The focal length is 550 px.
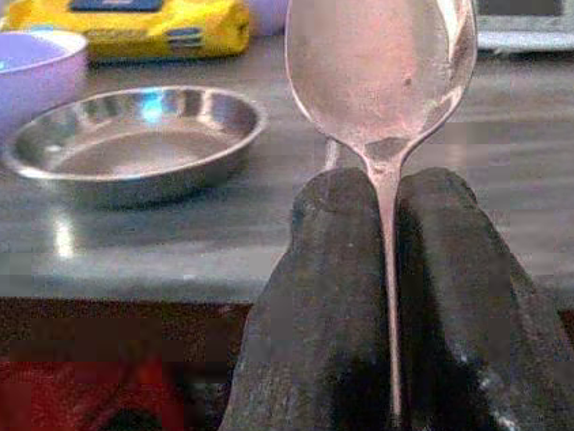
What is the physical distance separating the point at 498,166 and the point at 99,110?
0.912 ft

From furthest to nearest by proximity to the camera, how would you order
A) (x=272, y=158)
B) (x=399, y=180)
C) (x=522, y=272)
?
(x=272, y=158) → (x=399, y=180) → (x=522, y=272)

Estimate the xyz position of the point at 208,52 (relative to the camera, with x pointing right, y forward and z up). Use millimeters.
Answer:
(-82, 577, 172)

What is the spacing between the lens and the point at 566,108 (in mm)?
434

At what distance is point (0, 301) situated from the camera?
285 mm

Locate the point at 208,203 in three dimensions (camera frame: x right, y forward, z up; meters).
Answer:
(-0.045, 0.321, 0.008)

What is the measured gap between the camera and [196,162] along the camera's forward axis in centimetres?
30.3

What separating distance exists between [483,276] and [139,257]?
0.784 feet

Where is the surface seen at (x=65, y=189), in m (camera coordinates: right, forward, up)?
(-0.120, 0.311, 0.015)

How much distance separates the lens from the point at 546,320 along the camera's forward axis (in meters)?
0.062

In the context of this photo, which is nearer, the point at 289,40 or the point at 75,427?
the point at 289,40

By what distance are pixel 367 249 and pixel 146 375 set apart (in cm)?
86.1

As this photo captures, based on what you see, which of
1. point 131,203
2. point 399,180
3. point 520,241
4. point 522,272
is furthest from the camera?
point 131,203

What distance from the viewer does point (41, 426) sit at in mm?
594

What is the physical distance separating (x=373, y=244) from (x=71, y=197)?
0.280 metres

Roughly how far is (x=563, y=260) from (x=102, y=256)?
0.746ft

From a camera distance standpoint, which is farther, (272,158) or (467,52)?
(272,158)

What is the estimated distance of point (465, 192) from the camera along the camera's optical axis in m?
0.092

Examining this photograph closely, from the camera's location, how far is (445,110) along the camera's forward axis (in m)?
0.110

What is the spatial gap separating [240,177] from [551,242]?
7.25 inches

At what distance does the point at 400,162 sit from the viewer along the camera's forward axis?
0.356 ft

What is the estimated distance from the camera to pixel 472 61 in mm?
111

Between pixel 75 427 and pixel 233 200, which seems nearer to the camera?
pixel 233 200
